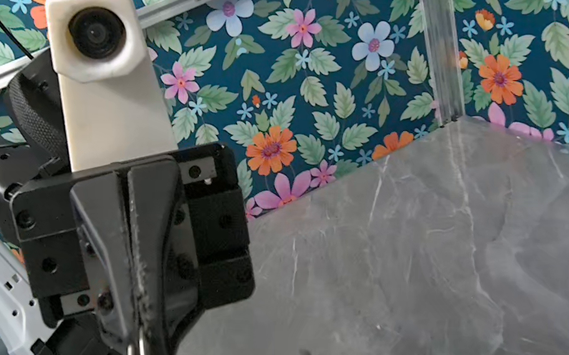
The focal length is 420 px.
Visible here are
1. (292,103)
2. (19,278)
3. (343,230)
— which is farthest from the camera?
(292,103)

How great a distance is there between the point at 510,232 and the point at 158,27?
0.582 m

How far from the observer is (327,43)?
815mm

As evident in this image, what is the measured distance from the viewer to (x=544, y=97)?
0.769 metres

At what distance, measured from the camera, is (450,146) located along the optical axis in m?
0.829

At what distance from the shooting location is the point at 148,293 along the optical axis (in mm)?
119

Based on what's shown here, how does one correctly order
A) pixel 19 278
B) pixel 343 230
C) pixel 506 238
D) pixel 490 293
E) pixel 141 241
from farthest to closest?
1. pixel 343 230
2. pixel 506 238
3. pixel 490 293
4. pixel 19 278
5. pixel 141 241

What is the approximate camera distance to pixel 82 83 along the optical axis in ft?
0.508

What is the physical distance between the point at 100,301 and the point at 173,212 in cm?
5.1

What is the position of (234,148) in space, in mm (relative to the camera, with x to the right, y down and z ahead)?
(-98, -54, 812)

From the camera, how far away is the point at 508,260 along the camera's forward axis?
58.4 centimetres

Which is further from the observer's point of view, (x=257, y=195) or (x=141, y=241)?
(x=257, y=195)

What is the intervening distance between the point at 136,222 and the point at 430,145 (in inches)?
30.45

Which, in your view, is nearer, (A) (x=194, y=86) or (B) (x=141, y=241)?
(B) (x=141, y=241)

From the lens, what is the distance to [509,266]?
0.574 m

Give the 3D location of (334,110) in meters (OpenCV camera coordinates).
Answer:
(0.092, -0.128, 0.871)

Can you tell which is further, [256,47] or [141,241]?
[256,47]

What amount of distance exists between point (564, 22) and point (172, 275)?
72.1 centimetres

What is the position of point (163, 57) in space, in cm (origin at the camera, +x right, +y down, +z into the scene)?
(-21.0, -19.8, 69.8)

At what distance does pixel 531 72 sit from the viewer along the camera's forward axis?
2.520 ft

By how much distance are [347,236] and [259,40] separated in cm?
35.4

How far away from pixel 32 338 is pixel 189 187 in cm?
32.7

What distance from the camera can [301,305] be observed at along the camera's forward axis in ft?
1.947
